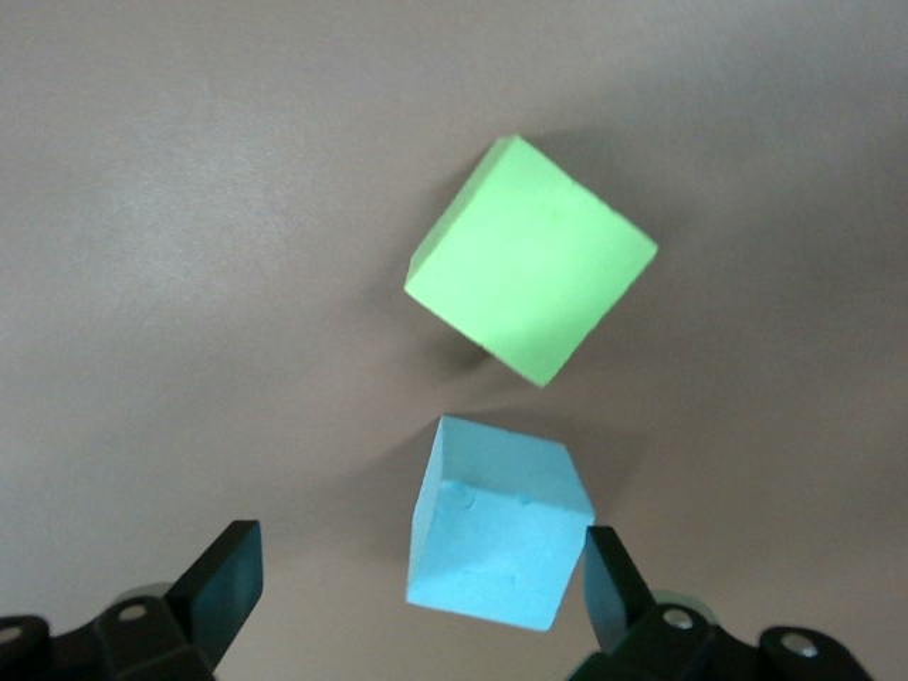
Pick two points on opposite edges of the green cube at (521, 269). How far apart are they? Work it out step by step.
Physical size ~ 6.0 cm
Edge pixels: (470, 338), (583, 187)
Apparent size = sqrt((583 - 470)**2 + (338 - 187)**2) = 189 px
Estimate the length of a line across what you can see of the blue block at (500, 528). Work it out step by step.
Physical size ~ 7.9 cm
Edge pixels: (479, 615), (523, 435)
Apparent size = sqrt((523 - 479)**2 + (615 - 435)**2) = 185 px
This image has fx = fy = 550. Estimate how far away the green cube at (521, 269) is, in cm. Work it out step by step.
Distance from the camera = focal length * physical size / apparent size = 550 * 6.0 / 189 = 17.5 cm
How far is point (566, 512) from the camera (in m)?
0.208
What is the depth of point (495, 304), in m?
0.181
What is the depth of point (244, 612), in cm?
14.0
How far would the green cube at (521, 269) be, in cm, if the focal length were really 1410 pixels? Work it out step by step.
Distance from the camera = focal length * physical size / apparent size = 1410 * 6.0 / 189 = 44.8 cm
